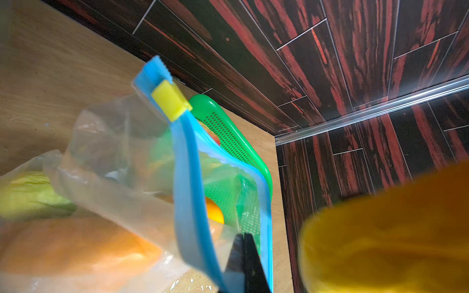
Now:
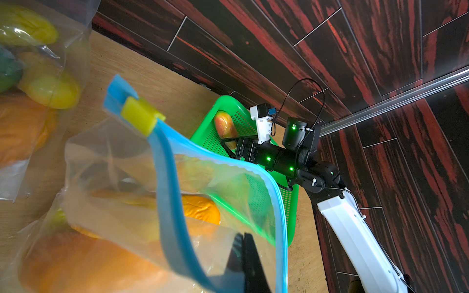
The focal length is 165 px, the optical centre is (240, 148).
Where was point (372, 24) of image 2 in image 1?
[353, 40]
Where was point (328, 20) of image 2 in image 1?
[312, 29]
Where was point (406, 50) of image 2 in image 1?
[378, 69]
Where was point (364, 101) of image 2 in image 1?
[337, 111]
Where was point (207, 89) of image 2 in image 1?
[181, 83]
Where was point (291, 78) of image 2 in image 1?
[272, 82]
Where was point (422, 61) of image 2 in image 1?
[390, 80]
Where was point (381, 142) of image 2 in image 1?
[349, 151]
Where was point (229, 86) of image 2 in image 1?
[206, 83]
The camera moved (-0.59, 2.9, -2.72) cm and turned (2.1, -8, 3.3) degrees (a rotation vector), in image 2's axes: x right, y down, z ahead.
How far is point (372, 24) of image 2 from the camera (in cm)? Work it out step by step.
Match in image 1: (353, 40)
Lens distortion: small, but non-square pixels can throw off triangulation
Estimated depth ≈ 37.0 cm
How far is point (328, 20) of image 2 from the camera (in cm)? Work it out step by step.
Match in image 1: (312, 29)
Lens distortion: small, but non-square pixels can throw off triangulation
Estimated depth ≈ 35.6 cm
